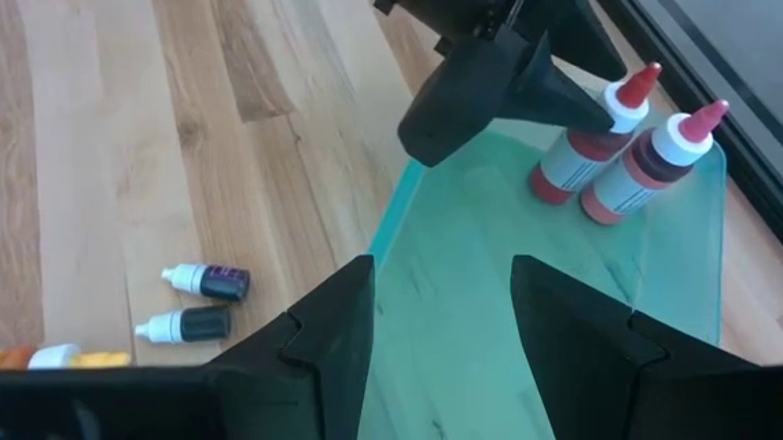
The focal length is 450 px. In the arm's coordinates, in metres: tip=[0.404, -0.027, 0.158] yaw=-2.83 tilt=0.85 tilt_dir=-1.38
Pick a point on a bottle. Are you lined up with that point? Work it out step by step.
Bottle: at (661, 157)
Where the gripper would land if lowered vertically: (376, 360)
Error right in the picture: about 0.150 m
Error up in the picture: about 0.102 m
Picture right, in the arm's axes = (cos(yaw), sin(yaw)) = (cos(-2.83), sin(-2.83)) = (-0.952, -0.307)
Picture up, in the arm's axes = (-sin(yaw), cos(yaw)) = (0.307, -0.952)
Move = error right * picture right + error up * picture up = 0.150 * (-0.952, -0.307) + 0.102 * (0.307, -0.952) = (-0.111, -0.143) m
New position = tip + move = (0.404, -0.027) + (-0.111, -0.143) = (0.293, -0.170) m
Length of the move = sqrt((-0.111)^2 + (-0.143)^2) = 0.181 m
Lined up (within 0.02 m)? 0.181 >= 0.02, so no
